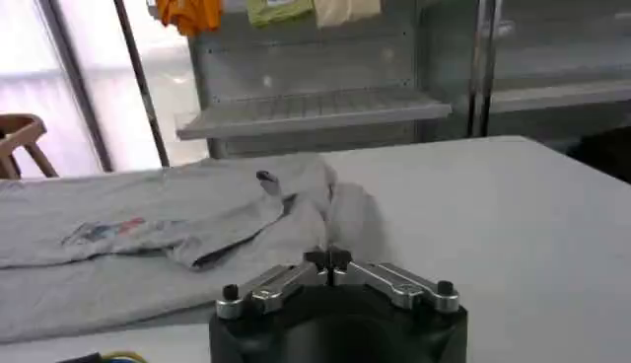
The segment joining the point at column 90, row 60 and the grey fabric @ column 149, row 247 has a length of 170 cm.
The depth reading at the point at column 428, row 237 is 31 cm.
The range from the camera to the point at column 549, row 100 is 107 cm.
